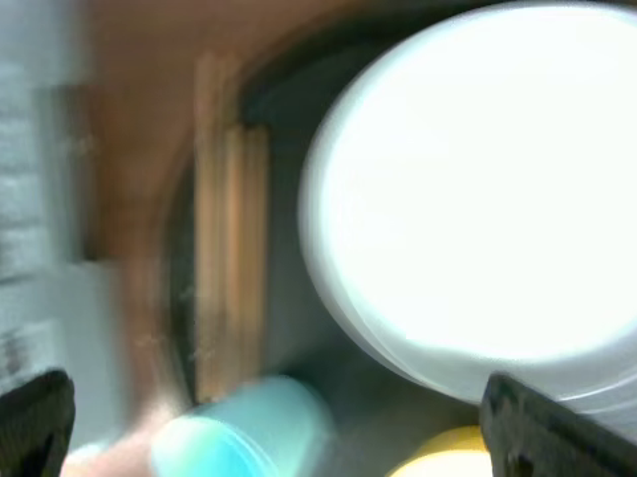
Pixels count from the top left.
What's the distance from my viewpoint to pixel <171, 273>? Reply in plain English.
The camera is separated from pixel <171, 273> by 31 centimetres.
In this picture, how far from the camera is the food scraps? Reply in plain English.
I'd need a view that shows the food scraps, and this one doesn't.
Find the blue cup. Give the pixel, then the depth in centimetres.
<240, 431>, 23 centimetres
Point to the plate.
<518, 187>
